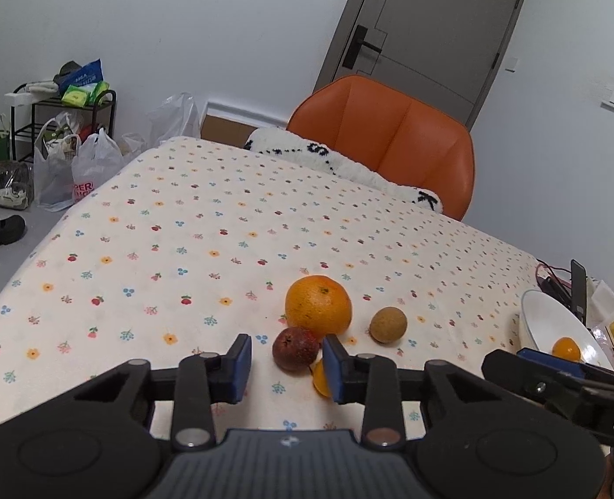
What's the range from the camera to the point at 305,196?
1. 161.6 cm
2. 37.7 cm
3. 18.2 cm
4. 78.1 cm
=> 2.
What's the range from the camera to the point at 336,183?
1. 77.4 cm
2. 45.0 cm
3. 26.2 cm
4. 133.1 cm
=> 2.
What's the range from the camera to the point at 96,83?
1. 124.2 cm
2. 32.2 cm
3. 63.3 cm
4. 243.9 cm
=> 1.
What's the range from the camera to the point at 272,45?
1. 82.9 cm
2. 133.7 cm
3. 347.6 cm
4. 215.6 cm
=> 2.
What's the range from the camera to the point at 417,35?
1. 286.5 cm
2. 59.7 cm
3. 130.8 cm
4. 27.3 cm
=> 3.
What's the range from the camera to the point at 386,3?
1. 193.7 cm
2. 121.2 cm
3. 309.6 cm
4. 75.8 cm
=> 2.
